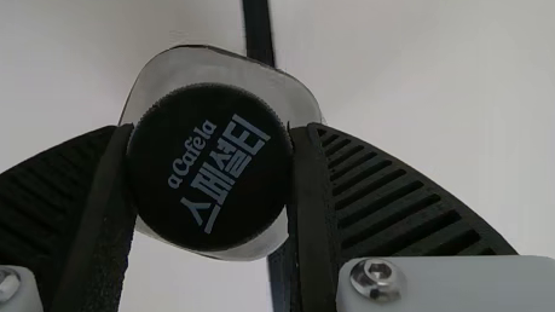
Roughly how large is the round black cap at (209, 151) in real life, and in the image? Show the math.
Physical size ≈ 3.7 cm
Endpoints: (209, 84), (209, 249)
Size in the image = 249 − 84 = 165 px
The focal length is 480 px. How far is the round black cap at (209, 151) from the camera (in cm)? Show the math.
Distance from the camera = focal length × physical size / size in the image = 480 × 3.7 / 165 = 10.8 cm
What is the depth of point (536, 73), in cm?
32.3
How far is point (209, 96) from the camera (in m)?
0.103
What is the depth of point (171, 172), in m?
0.105
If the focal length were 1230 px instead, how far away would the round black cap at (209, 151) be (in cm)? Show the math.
Distance from the camera = focal length × physical size / size in the image = 1230 × 3.7 / 165 = 27.6 cm
